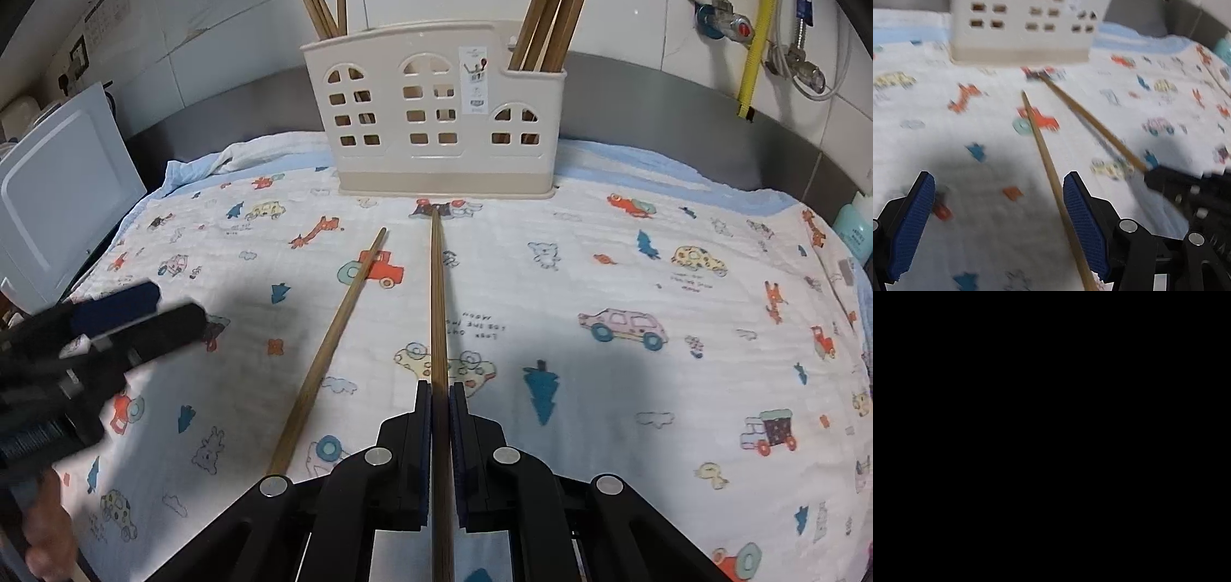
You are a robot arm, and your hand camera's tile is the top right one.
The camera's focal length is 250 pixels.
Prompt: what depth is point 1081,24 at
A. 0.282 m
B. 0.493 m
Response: A. 0.282 m

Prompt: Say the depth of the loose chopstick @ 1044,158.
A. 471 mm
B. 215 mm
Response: B. 215 mm

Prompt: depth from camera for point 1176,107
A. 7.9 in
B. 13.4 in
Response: B. 13.4 in

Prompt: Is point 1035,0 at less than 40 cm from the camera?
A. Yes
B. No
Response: A. Yes

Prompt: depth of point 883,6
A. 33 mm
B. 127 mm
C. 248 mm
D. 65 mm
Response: C. 248 mm

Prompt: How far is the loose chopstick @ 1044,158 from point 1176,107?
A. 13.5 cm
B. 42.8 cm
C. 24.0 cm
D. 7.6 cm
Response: C. 24.0 cm

